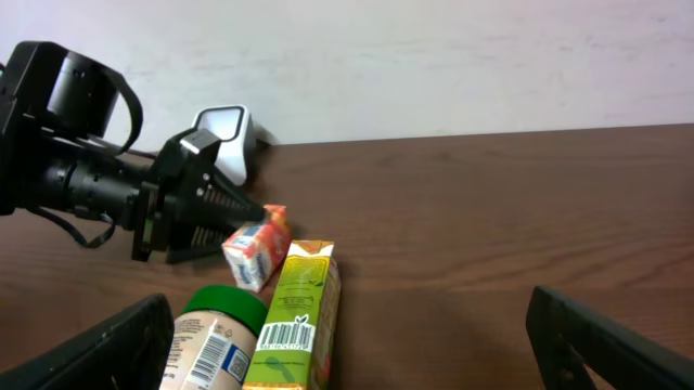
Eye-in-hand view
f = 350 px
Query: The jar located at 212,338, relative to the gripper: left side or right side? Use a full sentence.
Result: Relative to the gripper, the jar located at 212,338 is on the left.
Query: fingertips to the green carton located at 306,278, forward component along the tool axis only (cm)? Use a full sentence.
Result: Projected onto the approach axis, the distance from the fingertips to the green carton located at 306,278 comes to 14cm.
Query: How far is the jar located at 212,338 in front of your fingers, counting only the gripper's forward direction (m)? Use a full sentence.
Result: Ignoring sideways offset, the jar located at 212,338 is ahead of the fingertips along the approach axis by 0.09m.
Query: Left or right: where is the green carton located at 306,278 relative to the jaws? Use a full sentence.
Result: To line up with the green carton located at 306,278, the gripper must shift left.
